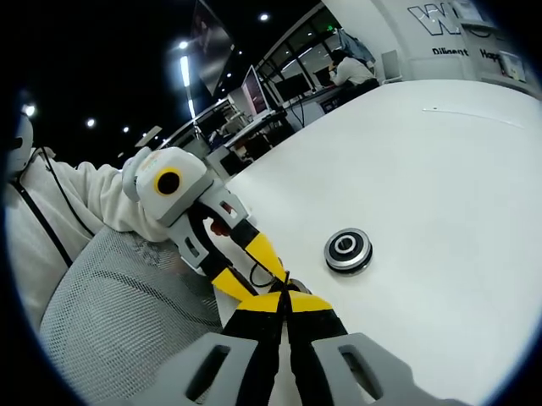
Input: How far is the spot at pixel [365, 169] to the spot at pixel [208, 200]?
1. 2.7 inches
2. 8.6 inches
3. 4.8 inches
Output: 2. 8.6 inches
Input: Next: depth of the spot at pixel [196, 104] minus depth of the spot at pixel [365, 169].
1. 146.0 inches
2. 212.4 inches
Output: 1. 146.0 inches
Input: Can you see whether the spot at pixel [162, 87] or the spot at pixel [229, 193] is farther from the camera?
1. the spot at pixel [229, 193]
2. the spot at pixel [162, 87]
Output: 2. the spot at pixel [162, 87]
